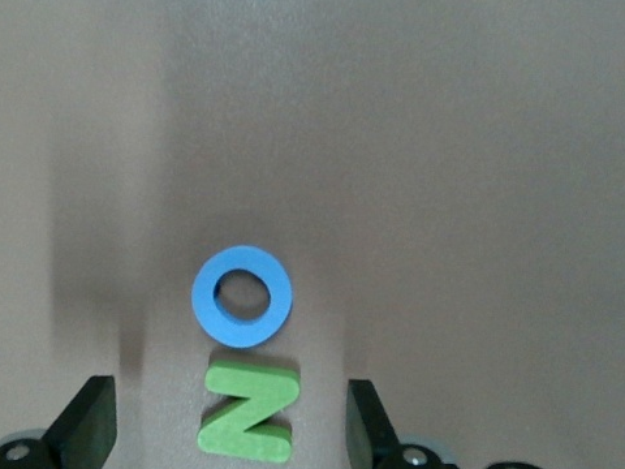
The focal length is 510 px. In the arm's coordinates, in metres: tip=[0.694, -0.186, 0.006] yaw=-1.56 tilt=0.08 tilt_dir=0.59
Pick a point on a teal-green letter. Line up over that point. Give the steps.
Teal-green letter: pixel (233, 431)
Where the gripper would land: (230, 411)
Error right in the picture ≈ 0.001 m
Error up in the picture ≈ -0.007 m
Picture right, in the arm's axes = (cos(yaw), sin(yaw)) = (cos(-1.56), sin(-1.56)) = (0.011, -1.000)
Picture up, in the arm's axes = (-sin(yaw), cos(yaw)) = (1.000, 0.011)
Move = error right * picture right + error up * picture up = 0.001 * (0.011, -1.000) + (-0.007) * (1.000, 0.011) = (-0.007, -0.001) m
Target = tip + move = (0.694, -0.186) + (-0.007, -0.001) = (0.687, -0.187) m
Length of the move = sqrt((-0.007)^2 + (-0.001)^2) = 0.007 m
Lined up before the move (within 0.02 m)? 0.007 < 0.02, so yes
